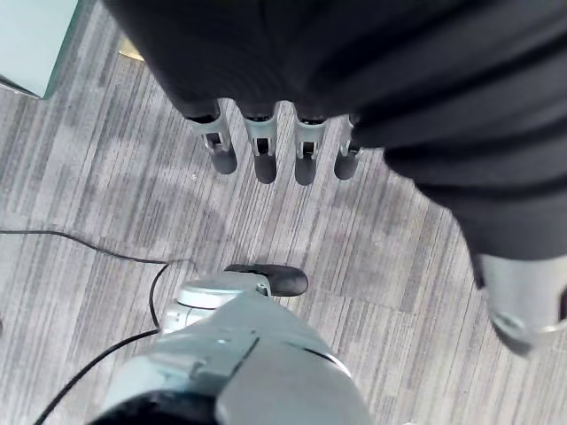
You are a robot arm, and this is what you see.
### Work out which of pixel <541, 145> and pixel <191, 215> is closer to the camera.
Pixel <541, 145> is closest.

### How far away does pixel <23, 12> sit from the point where this was shot?
About 49.2 centimeters from the camera.

### Who's closer to the camera, pixel <377, 332> or pixel <546, 145>?
That's pixel <546, 145>.

### Compute the depth of pixel <302, 293> in camera coordinates.
Approximately 60.6 centimeters.

### Estimate how far from the lens pixel <43, 235> is.
Looks like 60.7 centimeters.

### Please determine how far apart pixel <302, 293> and pixel <541, 145> are.
About 56.6 centimeters.

